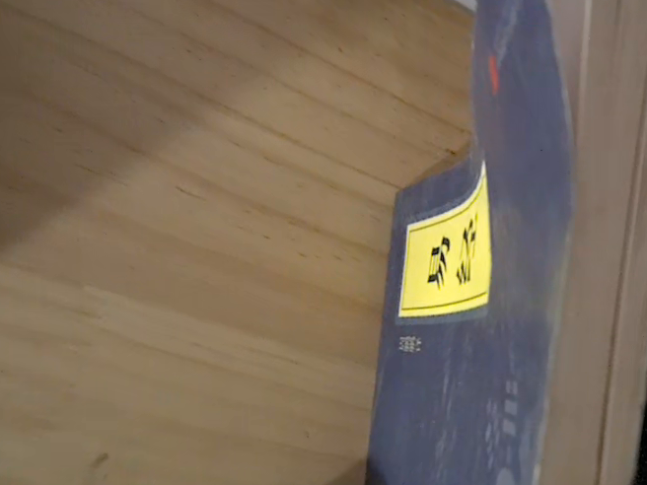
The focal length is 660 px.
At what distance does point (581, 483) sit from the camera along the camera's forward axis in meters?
0.071

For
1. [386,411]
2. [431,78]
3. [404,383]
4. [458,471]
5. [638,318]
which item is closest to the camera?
[638,318]

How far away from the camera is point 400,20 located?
252 mm

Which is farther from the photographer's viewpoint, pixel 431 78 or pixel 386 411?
pixel 431 78

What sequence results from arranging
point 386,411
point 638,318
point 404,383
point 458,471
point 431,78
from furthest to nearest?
point 431,78 → point 386,411 → point 404,383 → point 458,471 → point 638,318

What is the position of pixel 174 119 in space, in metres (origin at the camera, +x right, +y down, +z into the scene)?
(-0.043, -0.035, 0.240)

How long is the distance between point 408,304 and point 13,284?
11.4cm

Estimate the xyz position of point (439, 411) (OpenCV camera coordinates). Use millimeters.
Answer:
(28, 39, 161)

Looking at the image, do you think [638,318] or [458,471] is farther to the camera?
[458,471]

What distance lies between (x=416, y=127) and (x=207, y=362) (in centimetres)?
10.5

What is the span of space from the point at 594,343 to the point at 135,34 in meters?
0.200

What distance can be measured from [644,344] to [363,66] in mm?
190

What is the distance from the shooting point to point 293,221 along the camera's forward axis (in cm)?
24.3

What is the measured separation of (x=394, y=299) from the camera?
23.0 cm

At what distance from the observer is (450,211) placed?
0.179 metres

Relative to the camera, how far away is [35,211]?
234mm

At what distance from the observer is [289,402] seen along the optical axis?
0.785 feet

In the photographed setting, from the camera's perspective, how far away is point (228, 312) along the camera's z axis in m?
0.239

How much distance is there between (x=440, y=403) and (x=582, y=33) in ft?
0.343

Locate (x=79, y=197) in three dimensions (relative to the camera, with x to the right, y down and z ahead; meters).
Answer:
(-0.068, -0.011, 0.235)

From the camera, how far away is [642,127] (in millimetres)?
75

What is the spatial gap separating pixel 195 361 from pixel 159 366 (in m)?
0.010

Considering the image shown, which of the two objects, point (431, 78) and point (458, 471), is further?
point (431, 78)
